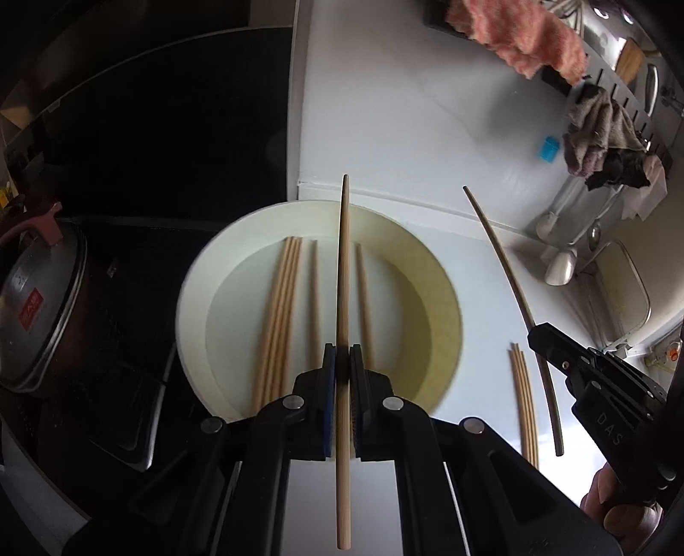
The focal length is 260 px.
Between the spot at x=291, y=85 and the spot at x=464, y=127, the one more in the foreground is the spot at x=291, y=85.
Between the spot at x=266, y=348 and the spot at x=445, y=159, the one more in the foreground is the spot at x=266, y=348.
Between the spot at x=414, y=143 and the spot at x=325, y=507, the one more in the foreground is the spot at x=325, y=507.
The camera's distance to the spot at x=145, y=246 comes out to 33.7 cm.
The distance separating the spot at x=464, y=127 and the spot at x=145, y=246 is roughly 52.0 cm.
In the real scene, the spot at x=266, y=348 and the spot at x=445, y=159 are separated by 35.6 cm, point to point.
